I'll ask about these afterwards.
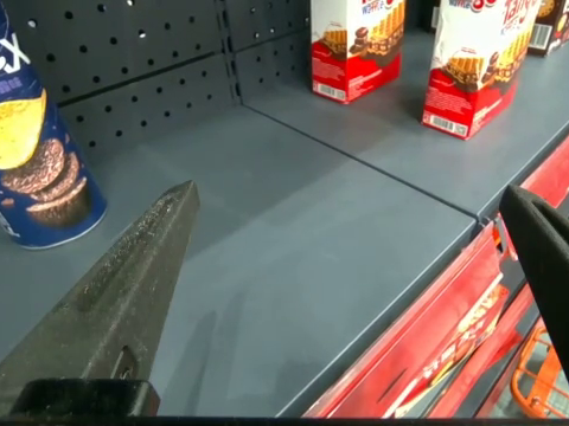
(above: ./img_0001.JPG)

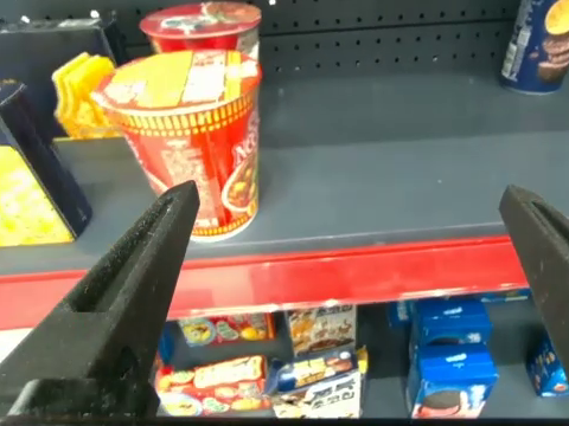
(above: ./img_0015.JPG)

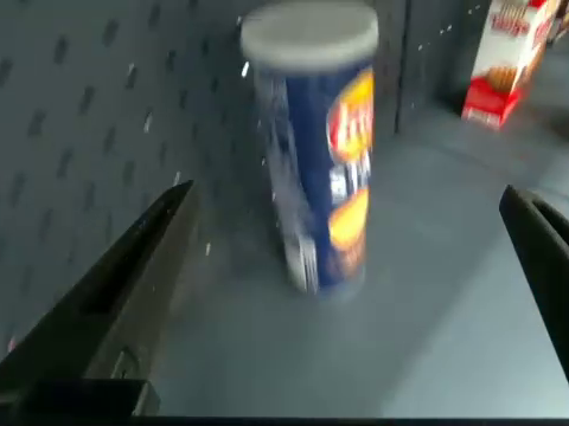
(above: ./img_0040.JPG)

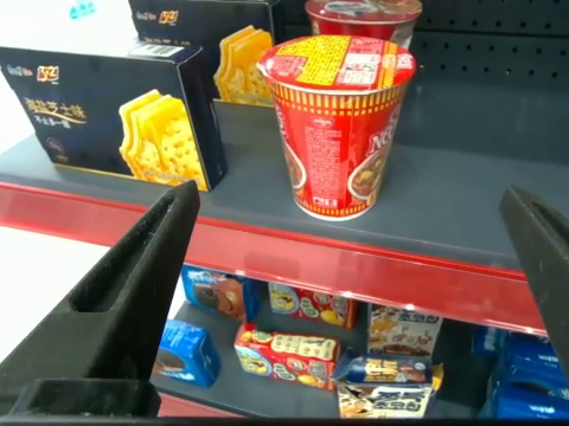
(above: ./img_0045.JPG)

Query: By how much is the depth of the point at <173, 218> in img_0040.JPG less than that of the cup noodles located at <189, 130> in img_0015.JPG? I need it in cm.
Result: 10.5 cm
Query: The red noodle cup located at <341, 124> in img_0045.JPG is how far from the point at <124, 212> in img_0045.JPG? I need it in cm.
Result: 18.3 cm
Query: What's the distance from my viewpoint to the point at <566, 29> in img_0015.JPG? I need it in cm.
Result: 35.3 cm
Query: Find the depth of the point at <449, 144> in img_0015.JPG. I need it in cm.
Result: 33.5 cm
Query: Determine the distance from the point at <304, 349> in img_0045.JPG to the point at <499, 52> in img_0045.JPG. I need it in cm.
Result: 44.4 cm
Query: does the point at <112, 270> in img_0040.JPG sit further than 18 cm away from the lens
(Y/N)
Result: N
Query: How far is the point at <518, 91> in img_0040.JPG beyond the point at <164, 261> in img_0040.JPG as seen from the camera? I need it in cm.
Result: 34.7 cm
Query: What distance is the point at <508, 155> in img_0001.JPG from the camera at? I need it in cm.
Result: 33.3 cm
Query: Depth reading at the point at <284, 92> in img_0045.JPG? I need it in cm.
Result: 22.2 cm
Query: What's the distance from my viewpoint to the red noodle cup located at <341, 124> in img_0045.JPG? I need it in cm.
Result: 22.1 cm
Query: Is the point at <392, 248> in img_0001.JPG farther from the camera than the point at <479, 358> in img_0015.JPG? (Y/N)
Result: N
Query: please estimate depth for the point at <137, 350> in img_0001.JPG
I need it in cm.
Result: 8.8 cm
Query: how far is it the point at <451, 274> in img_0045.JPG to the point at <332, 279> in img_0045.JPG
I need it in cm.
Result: 8.2 cm
